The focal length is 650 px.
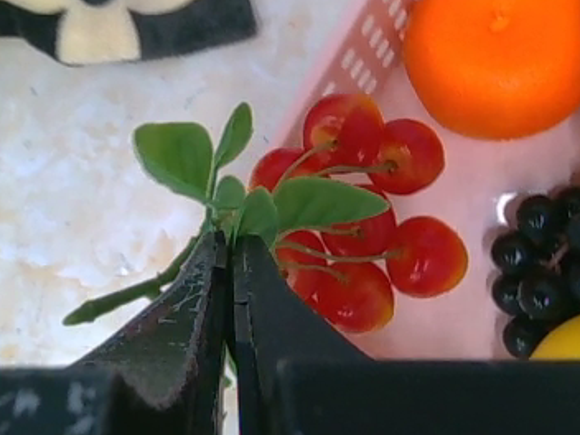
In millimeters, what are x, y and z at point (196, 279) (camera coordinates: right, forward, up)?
(-16, 109, -10)

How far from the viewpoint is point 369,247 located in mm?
228

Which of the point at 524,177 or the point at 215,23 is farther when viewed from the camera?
the point at 215,23

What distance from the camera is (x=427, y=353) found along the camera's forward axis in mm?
304

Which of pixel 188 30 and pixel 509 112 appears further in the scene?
pixel 188 30

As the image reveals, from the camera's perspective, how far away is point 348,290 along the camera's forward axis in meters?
0.214

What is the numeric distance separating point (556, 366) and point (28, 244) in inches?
14.40

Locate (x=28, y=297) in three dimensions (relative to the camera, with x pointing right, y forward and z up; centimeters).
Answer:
(-14.8, 36.2, -4.5)

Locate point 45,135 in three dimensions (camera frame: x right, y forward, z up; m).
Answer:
(-0.141, 0.363, 0.047)

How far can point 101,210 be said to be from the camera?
0.352 meters

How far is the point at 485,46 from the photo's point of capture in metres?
0.245

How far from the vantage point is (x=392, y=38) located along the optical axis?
0.278 m

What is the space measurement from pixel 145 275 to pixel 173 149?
0.220m

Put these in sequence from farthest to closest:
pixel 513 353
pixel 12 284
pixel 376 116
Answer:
pixel 12 284
pixel 513 353
pixel 376 116

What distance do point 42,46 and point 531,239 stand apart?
0.792 feet

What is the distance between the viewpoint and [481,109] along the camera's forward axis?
0.815 ft

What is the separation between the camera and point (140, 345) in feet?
0.271

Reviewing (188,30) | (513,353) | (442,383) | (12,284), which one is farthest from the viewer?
(12,284)

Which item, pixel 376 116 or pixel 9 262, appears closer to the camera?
pixel 376 116

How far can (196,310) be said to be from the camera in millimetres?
95

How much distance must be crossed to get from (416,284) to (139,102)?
0.612ft

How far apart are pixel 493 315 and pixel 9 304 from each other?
0.853ft

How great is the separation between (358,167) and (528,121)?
7.1cm
